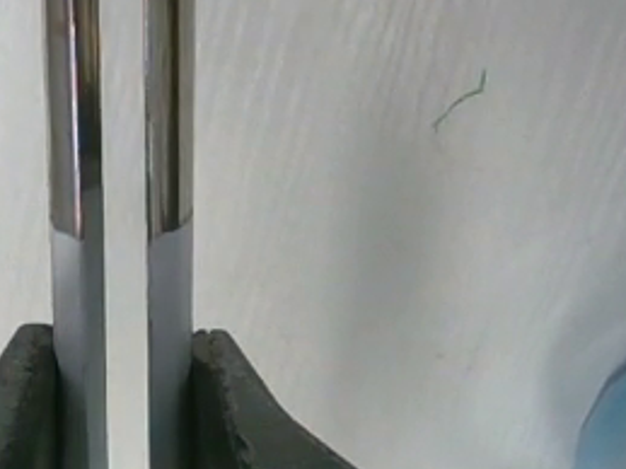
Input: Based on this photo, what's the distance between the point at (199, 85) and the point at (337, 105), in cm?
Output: 3.2 centimeters
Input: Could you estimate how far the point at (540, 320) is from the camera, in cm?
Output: 28.1 centimeters
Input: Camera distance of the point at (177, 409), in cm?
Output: 11.1 centimeters
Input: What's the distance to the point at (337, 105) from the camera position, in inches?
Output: 9.8 inches
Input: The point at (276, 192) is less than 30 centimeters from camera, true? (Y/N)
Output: Y
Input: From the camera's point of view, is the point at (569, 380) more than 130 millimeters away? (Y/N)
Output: Y
